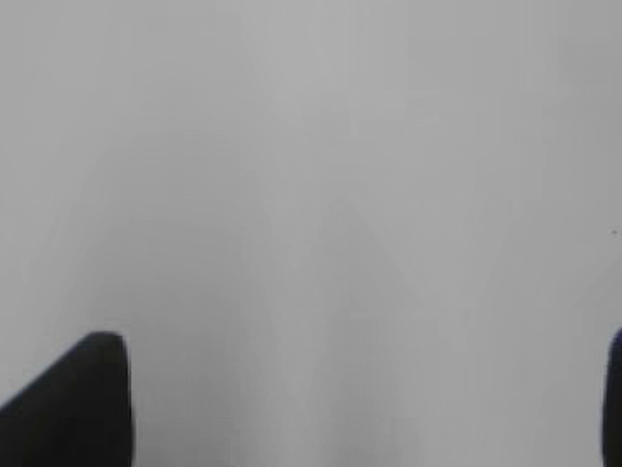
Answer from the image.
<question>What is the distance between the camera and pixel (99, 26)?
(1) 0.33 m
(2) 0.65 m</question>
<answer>(1)</answer>
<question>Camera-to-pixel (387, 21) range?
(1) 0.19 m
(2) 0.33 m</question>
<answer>(2)</answer>
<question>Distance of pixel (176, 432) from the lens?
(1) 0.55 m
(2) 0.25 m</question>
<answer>(2)</answer>
